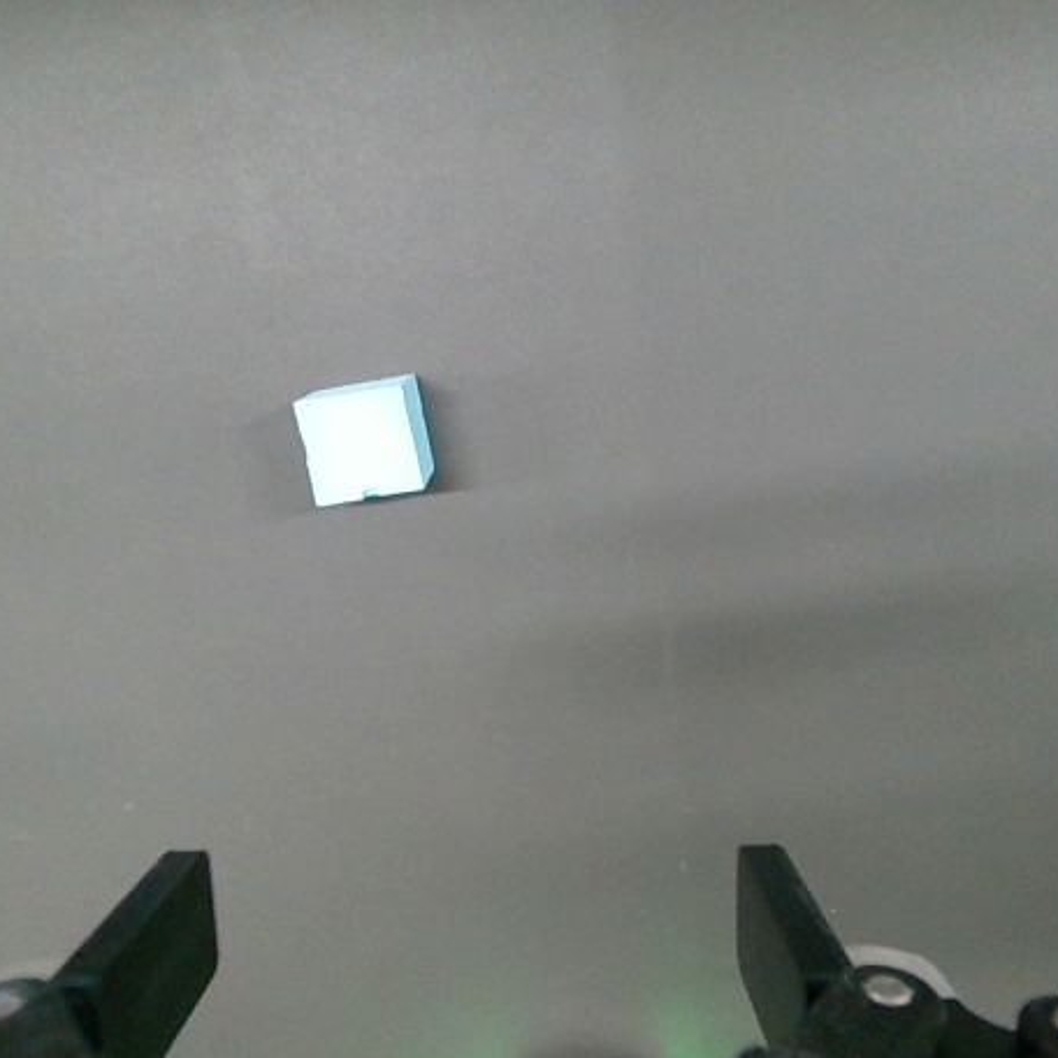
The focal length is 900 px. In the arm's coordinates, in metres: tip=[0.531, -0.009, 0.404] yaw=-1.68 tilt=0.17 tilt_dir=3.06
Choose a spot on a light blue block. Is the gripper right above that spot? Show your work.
Light blue block: pixel (360, 430)
Where the gripper would land: (516, 500)
Offset right in the picture ≈ -0.083 m
Offset up in the picture ≈ 0.051 m
Picture right, in the arm's axes = (cos(yaw), sin(yaw)) = (cos(-1.68), sin(-1.68)) = (-0.109, -0.994)
Picture up, in the arm's axes = (-sin(yaw), cos(yaw)) = (0.994, -0.109)
Move = offset right × picture right + offset up × picture up = -0.083 × (-0.109, -0.994) + 0.051 × (0.994, -0.109) = (0.060, 0.077) m
New position = tip + move = (0.531, -0.009) + (0.060, 0.077) = (0.591, 0.068) m
Distance to move = √(0.060² + 0.077²) = 0.098 m
Lined up (within 0.02 m)? 0.098 ≥ 0.02, so no
